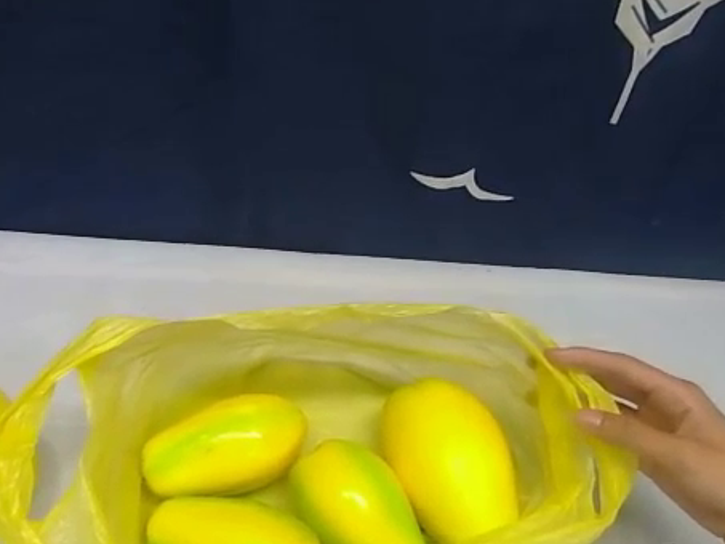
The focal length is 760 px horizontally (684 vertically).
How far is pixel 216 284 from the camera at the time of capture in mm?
668

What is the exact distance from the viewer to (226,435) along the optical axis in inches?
18.62

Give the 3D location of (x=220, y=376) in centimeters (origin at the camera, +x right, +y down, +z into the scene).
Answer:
(-10.5, 8.6, 55.4)

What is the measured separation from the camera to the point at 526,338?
46.9 centimetres

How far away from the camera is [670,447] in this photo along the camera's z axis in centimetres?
41.1

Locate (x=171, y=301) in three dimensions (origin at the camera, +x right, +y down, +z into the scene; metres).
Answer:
(-0.164, 0.029, 0.649)

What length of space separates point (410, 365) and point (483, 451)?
0.12 meters

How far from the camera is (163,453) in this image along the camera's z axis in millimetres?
466

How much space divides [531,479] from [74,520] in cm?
28.9

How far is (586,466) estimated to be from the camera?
0.44 meters

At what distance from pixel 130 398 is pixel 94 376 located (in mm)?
58

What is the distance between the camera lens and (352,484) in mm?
463

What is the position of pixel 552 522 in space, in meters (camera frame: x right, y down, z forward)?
(0.107, 0.157, 0.419)

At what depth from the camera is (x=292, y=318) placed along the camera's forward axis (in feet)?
1.49

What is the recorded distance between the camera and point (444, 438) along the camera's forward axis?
48.1 centimetres
